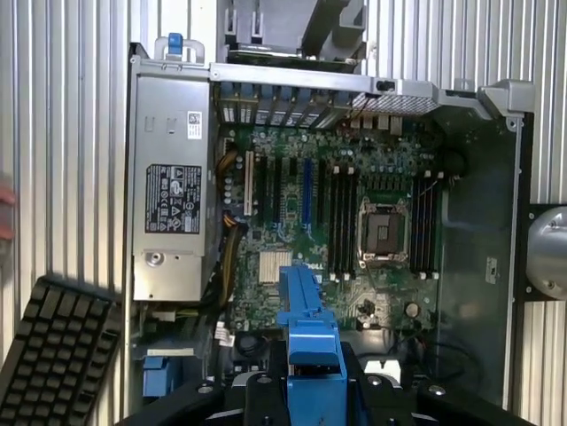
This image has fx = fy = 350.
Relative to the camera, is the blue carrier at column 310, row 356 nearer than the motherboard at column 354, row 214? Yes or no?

Yes

